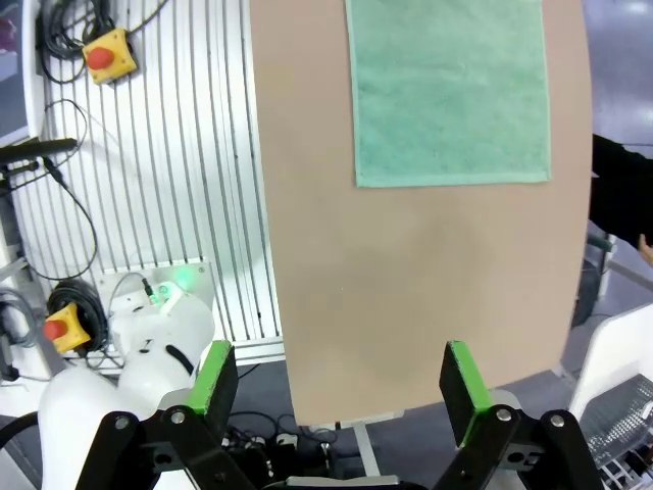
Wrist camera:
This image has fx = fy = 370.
the spot at pixel (327, 191) depth estimate (centimetres):
51.4
the spot at pixel (52, 36) z-depth (centimetres):
47.0
closer to viewer the spot at pixel (610, 383) vs the spot at pixel (528, 249):
spot at pixel (528, 249)
the spot at pixel (52, 36) to the spot at pixel (327, 191) dist (centimetres):
61.9
lens-to-spot at pixel (587, 242) distance (centimetres):
165.6
dist the spot at pixel (610, 383) to the spot at pixel (528, 249) (centimetres):
63.5
the spot at pixel (341, 281) z distance from camera (centimetres):
55.9
